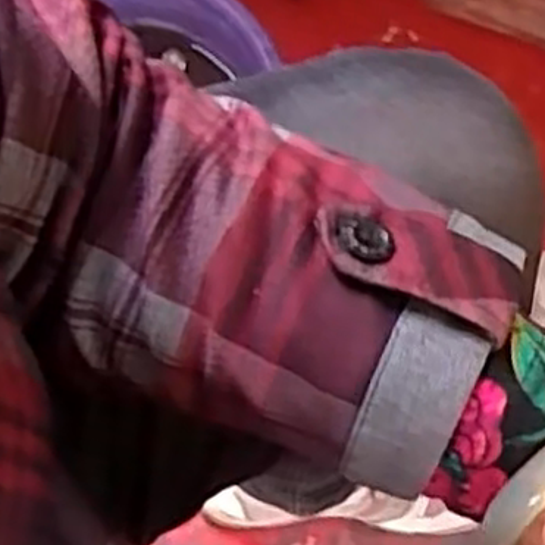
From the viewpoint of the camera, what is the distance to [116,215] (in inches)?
13.58

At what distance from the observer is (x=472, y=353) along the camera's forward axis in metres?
0.321

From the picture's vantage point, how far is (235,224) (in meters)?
0.341

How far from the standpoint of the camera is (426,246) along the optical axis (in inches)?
13.15

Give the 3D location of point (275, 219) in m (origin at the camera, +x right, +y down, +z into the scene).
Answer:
(0.002, -0.017, 0.342)

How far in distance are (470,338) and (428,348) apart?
14mm

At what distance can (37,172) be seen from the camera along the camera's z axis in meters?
0.325

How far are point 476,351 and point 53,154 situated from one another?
0.462 ft

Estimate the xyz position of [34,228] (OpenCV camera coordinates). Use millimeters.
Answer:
(-71, -13, 333)

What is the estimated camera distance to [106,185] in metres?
0.343

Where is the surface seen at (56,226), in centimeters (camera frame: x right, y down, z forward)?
(-6.6, -1.4, 34.3)

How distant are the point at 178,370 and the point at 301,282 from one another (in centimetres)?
5.2

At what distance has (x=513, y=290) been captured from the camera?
33.2cm

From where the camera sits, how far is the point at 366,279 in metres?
0.330

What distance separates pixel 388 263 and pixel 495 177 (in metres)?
0.090

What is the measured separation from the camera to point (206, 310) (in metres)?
0.341
